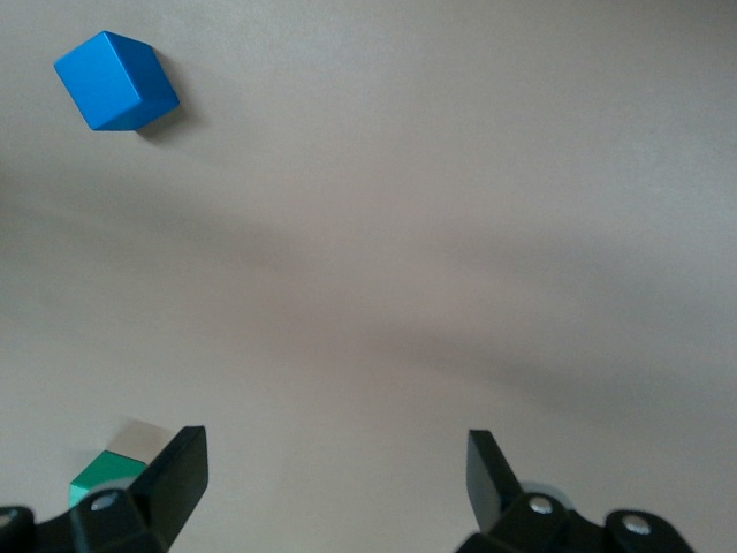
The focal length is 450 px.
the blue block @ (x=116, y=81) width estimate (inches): 2.7
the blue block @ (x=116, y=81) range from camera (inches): 12.1
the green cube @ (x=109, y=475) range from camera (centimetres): 45.4
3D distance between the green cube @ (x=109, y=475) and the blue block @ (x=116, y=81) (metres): 0.382
